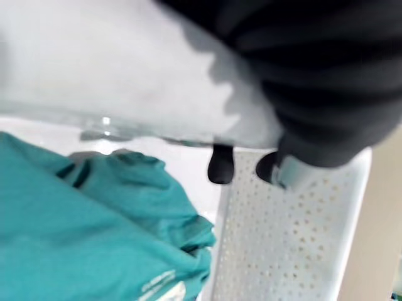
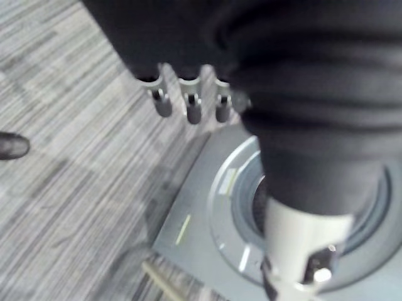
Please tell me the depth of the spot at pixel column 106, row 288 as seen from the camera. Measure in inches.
22.0
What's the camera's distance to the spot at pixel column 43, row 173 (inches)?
18.8
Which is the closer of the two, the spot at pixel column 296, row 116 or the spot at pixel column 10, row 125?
spot at pixel column 296, row 116
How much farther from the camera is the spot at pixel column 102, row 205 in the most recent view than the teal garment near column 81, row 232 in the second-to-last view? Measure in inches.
17.5
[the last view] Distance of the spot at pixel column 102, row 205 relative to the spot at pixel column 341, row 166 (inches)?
25.1
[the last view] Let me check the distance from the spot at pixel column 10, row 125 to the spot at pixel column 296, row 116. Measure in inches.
24.6
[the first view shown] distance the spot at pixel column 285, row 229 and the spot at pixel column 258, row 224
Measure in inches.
1.3
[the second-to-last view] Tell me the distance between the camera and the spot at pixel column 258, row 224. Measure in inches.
8.9
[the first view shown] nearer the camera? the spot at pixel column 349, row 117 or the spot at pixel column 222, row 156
spot at pixel column 349, row 117
